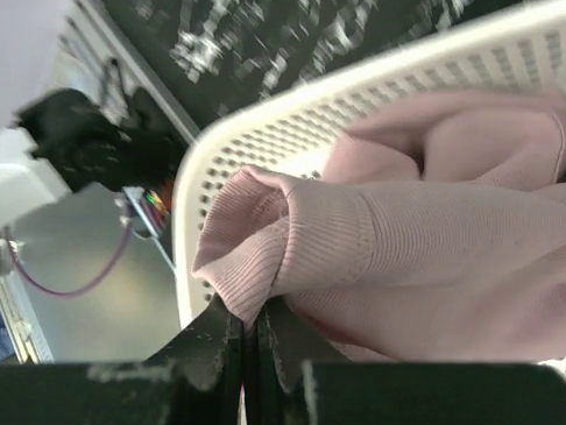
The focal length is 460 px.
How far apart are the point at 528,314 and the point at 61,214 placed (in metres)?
0.647

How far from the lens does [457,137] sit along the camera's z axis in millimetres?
268

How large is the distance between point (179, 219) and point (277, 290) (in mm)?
265

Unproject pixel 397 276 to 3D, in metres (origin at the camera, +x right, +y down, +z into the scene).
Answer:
(0.033, 0.019, 0.135)

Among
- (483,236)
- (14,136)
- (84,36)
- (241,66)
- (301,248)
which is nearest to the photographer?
(301,248)

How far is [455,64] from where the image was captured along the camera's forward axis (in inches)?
10.04

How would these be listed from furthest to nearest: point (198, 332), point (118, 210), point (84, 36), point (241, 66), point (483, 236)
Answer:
point (84, 36)
point (118, 210)
point (241, 66)
point (483, 236)
point (198, 332)

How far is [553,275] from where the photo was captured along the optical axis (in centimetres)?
18.8

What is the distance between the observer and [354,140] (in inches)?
11.76

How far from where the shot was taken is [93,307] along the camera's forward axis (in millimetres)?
616

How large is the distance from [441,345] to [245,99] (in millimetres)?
329

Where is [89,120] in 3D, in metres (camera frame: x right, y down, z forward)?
(-0.166, -0.079, 0.381)

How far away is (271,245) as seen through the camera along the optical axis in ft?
0.369

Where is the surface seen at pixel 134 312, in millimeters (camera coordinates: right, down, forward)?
(-185, 125, 556)

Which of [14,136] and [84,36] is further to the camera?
[84,36]

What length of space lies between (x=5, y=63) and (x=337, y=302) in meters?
0.688

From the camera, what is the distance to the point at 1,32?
0.598 metres

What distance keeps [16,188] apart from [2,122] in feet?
1.319

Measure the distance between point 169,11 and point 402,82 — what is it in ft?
1.112

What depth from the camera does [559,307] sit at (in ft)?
0.663

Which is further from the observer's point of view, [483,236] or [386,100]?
[386,100]

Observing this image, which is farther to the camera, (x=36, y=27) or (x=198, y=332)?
(x=36, y=27)

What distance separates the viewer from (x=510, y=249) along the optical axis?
0.520ft
